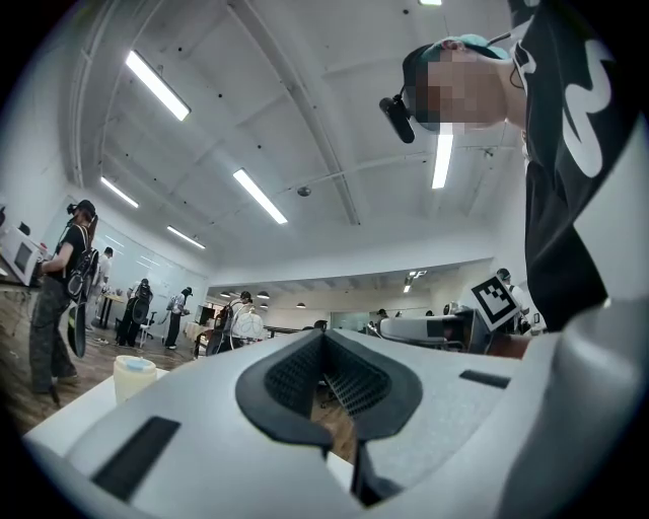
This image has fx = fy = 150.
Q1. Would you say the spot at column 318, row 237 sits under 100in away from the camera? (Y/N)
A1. N

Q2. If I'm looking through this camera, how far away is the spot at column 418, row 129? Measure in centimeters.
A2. about 157cm

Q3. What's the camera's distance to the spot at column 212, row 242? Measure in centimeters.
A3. about 487cm

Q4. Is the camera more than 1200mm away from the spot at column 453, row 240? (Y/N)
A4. Y

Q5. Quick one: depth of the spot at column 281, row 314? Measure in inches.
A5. about 226in

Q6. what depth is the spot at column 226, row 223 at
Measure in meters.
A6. about 4.00m

